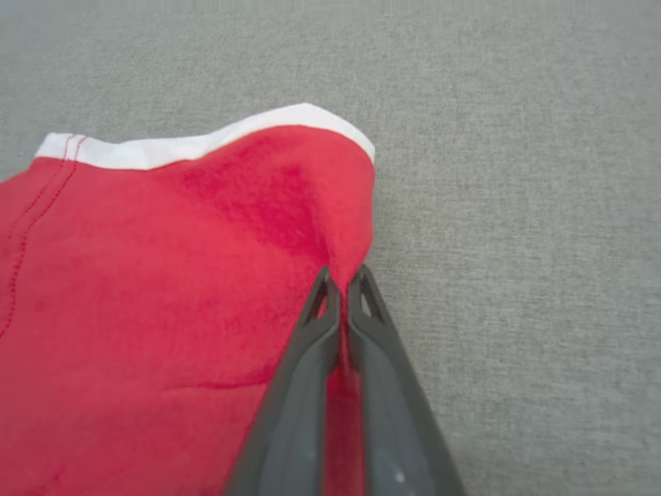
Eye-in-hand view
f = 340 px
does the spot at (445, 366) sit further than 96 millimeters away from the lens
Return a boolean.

true

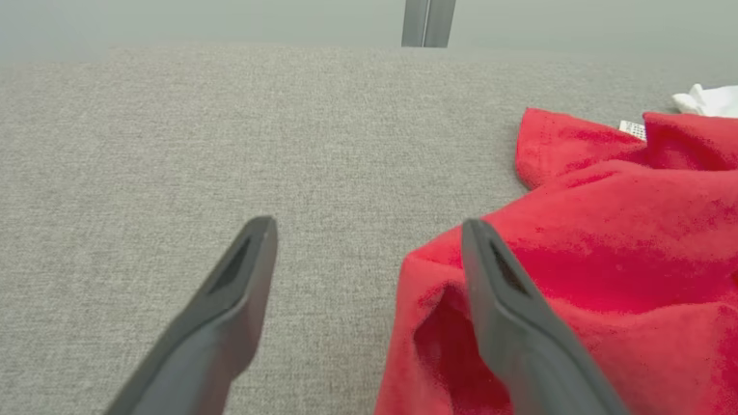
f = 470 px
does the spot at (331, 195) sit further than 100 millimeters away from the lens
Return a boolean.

true

